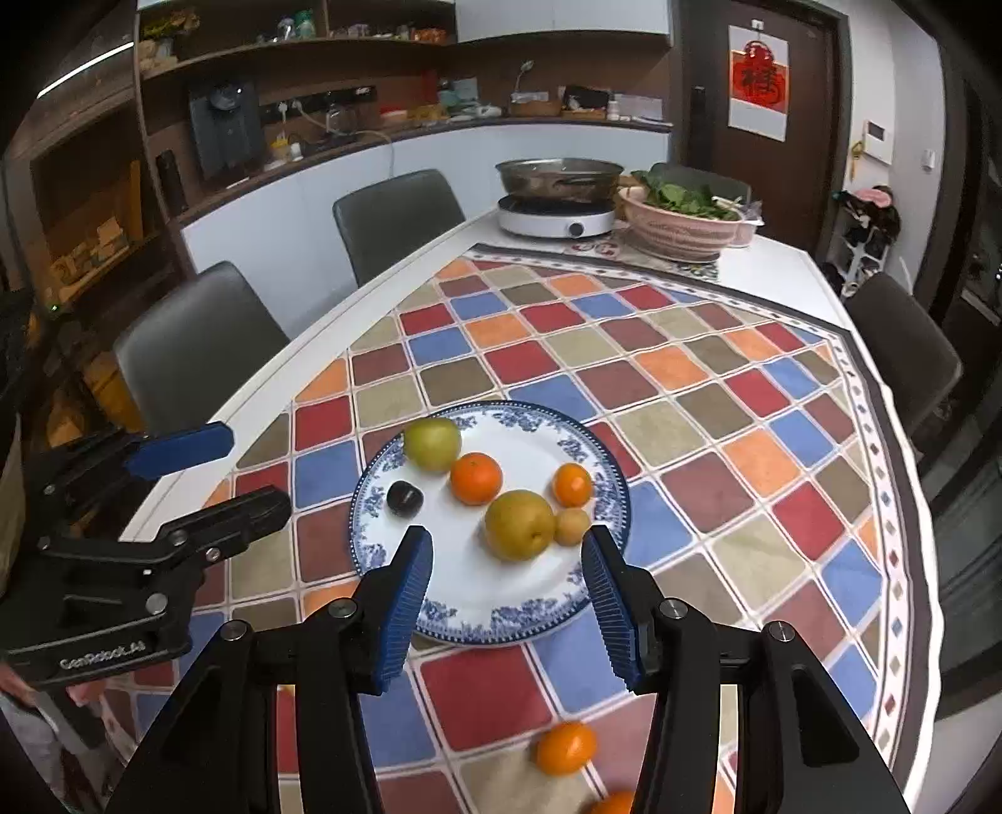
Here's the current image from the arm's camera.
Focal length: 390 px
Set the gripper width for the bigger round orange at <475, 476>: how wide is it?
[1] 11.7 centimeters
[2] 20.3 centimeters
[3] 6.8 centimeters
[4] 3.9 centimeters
4
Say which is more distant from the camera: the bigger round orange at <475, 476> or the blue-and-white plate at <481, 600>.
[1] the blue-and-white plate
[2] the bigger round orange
2
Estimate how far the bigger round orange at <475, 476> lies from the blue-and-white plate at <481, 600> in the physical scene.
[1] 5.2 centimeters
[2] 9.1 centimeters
2
